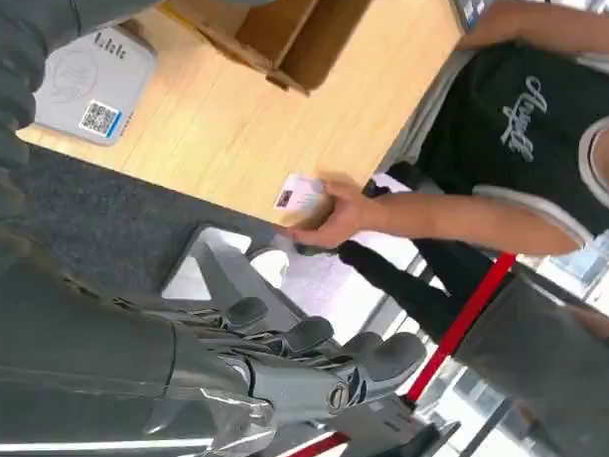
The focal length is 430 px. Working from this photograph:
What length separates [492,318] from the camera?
1.529 meters

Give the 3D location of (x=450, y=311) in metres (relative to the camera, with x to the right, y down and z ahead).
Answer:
(0.594, 0.337, 1.732)

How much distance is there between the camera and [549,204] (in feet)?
2.781

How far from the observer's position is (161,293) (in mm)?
1654

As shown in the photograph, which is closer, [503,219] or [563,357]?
[503,219]

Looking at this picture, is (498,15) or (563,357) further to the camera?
(563,357)

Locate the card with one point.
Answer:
[300, 195]

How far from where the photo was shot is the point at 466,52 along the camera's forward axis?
3.173ft

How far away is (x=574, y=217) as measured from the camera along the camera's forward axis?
842 millimetres

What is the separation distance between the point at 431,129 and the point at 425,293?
963 millimetres

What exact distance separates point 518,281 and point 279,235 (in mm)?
1028

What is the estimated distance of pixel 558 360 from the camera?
1403mm

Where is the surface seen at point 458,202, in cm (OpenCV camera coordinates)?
(29.8, -5.1, 82.5)

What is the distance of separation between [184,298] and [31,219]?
0.708 metres

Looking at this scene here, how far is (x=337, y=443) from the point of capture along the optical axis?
3.890ft

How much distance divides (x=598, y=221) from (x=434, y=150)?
377 mm

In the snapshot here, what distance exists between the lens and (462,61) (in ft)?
3.198
